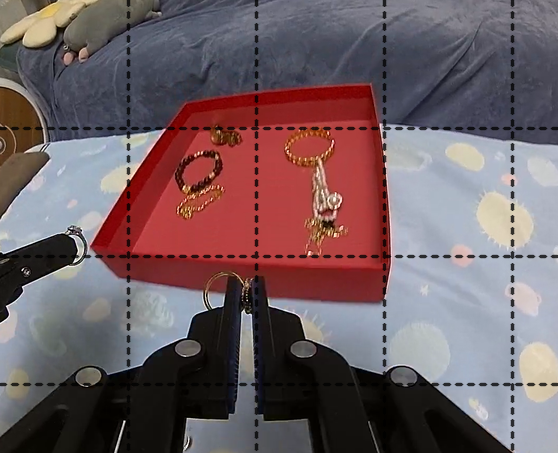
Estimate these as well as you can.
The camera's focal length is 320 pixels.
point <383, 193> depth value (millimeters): 242
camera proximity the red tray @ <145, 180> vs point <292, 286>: point <292, 286>
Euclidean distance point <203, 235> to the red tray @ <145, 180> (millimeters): 90
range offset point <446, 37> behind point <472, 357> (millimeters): 392
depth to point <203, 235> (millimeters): 300
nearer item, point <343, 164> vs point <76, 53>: point <343, 164>
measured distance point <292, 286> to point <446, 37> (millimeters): 698
